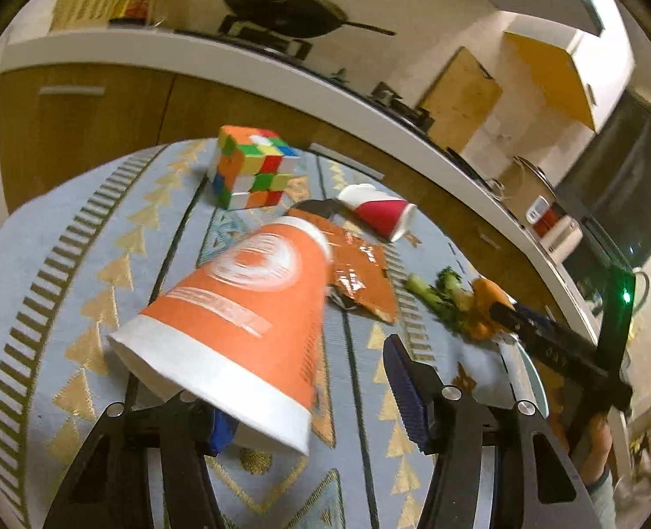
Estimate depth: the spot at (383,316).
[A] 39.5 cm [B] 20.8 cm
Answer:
B
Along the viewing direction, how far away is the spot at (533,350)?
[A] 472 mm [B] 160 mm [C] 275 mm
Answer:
B
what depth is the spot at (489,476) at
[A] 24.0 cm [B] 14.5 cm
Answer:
B
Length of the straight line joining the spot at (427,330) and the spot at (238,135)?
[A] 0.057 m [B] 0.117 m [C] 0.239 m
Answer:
C
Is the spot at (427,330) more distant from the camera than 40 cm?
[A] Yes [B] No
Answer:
B
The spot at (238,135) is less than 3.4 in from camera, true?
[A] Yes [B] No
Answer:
B
